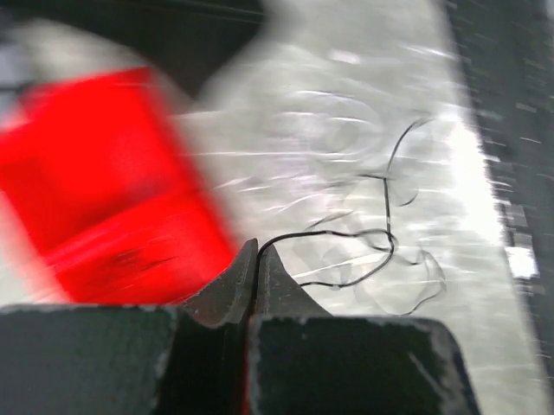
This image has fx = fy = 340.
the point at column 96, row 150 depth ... 34.9 centimeters
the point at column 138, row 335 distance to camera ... 3.3 centimeters
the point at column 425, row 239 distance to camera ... 29.6 centimeters
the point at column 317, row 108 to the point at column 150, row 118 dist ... 14.3 centimeters
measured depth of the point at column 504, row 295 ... 29.4 centimeters
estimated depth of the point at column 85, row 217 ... 37.8 centimeters
